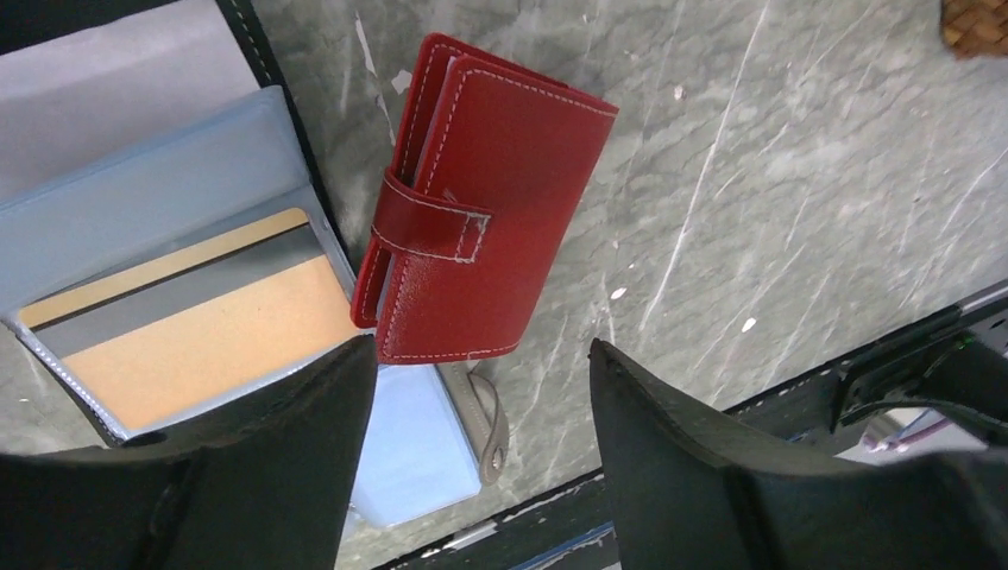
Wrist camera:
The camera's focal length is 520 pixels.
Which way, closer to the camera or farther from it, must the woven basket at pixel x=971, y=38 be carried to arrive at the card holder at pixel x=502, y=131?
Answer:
Closer
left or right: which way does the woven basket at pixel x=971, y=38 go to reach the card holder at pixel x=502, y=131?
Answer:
Left
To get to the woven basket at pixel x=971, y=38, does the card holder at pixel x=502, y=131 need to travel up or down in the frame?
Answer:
Up
